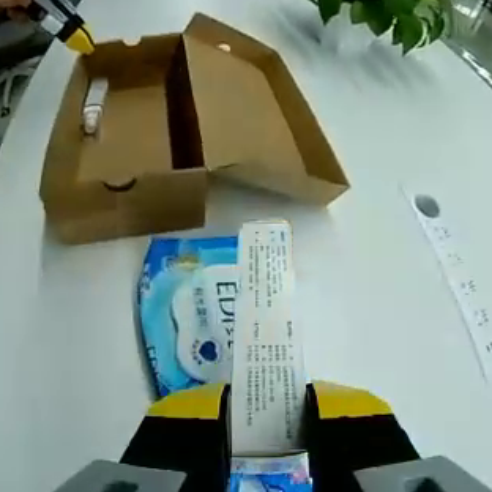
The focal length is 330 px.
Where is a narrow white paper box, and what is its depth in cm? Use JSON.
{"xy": [270, 379], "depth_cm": 11.3}
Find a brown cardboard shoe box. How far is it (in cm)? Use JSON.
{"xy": [202, 103], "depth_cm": 32.9}
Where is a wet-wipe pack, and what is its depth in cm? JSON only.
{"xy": [190, 284], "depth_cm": 26.4}
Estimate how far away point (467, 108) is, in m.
0.641
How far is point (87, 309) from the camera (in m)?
0.278
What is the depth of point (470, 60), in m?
3.180
